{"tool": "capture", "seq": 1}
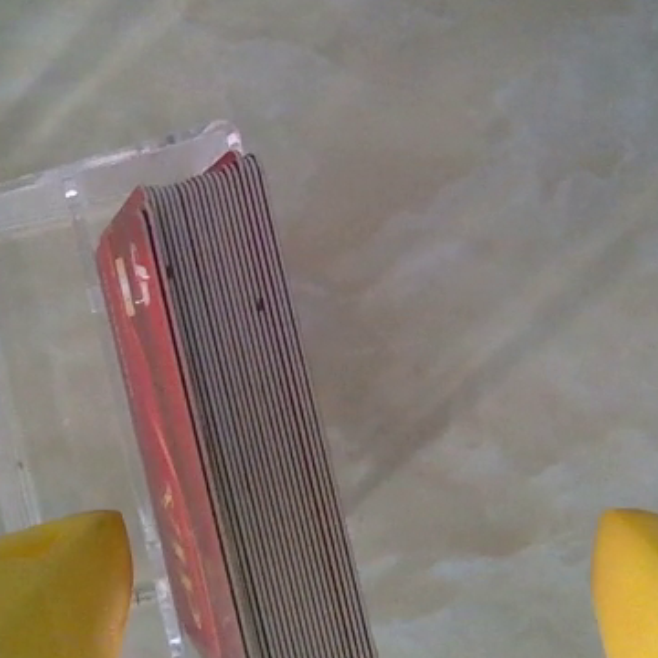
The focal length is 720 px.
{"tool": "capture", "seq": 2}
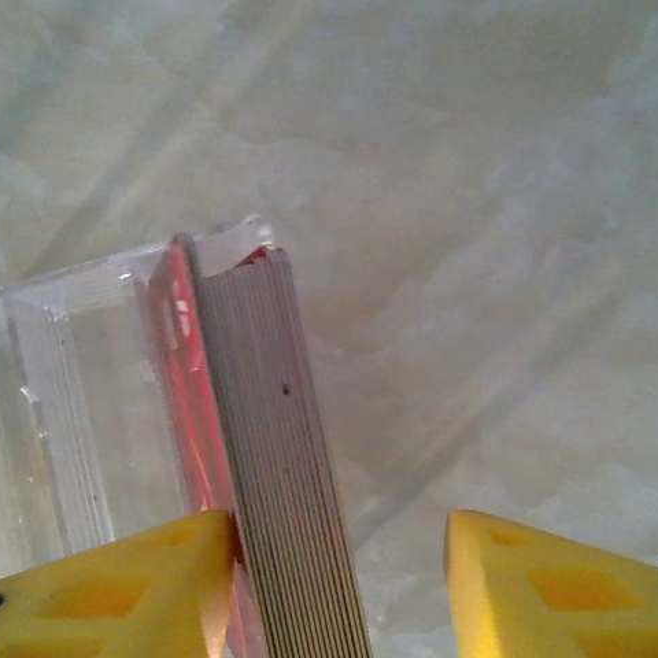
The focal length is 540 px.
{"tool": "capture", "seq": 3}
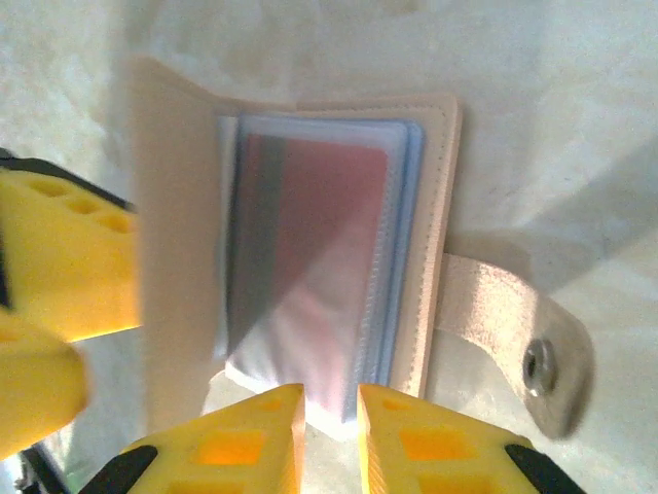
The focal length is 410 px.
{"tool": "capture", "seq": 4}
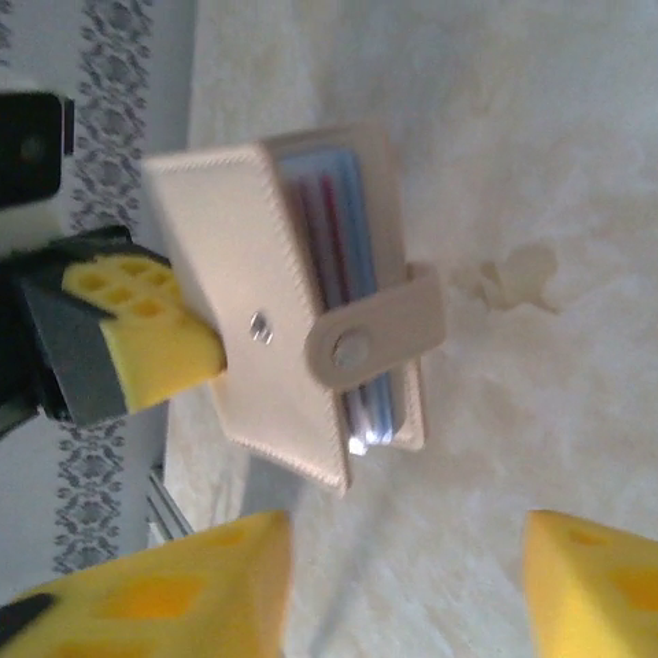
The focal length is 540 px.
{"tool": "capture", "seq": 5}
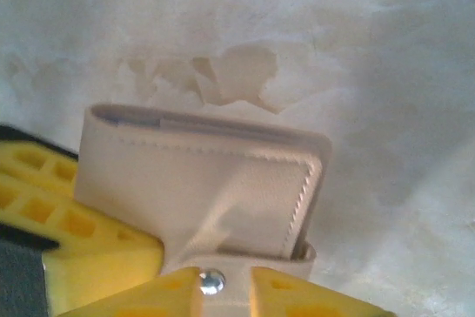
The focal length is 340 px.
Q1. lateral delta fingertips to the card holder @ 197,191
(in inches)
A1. left 0.3 inches

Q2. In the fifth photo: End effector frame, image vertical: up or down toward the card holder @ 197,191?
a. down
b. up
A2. b

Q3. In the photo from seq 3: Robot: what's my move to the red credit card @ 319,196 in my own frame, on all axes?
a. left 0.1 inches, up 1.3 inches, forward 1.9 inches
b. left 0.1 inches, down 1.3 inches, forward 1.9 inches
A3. a

